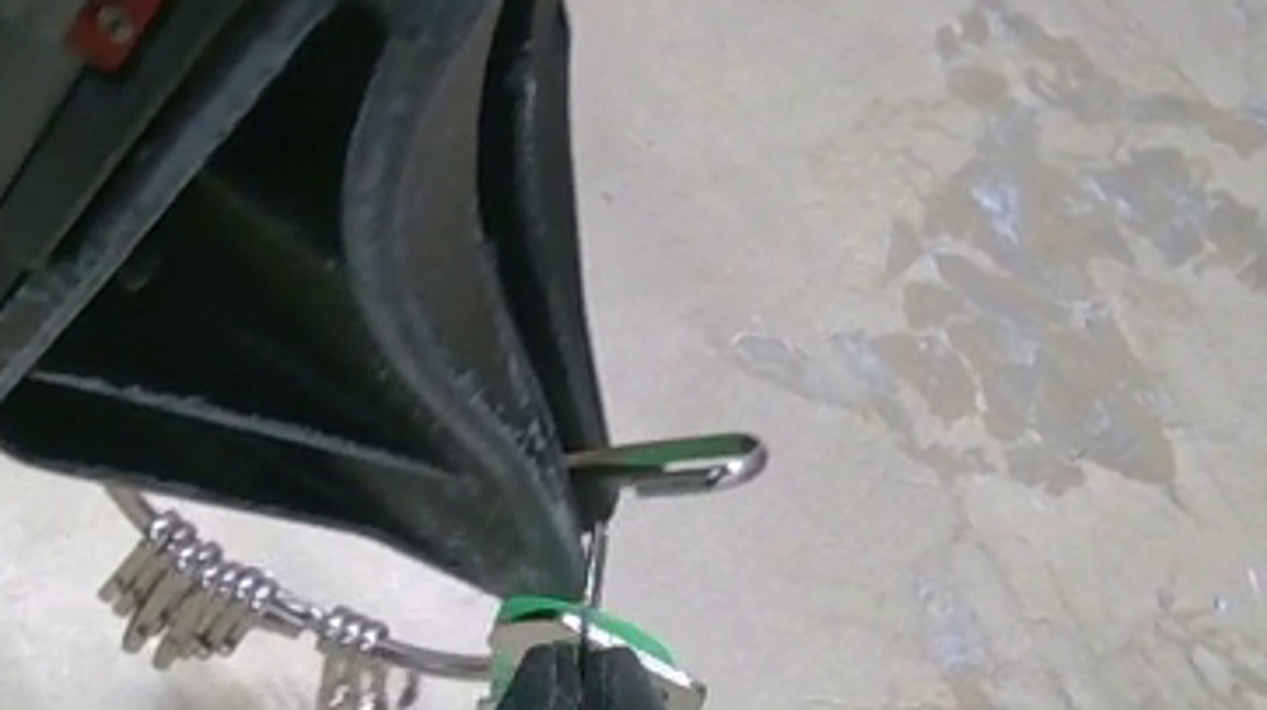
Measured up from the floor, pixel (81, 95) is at 0.203 metres.
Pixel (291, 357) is 0.147 metres above the floor.
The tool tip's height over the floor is 0.134 metres.
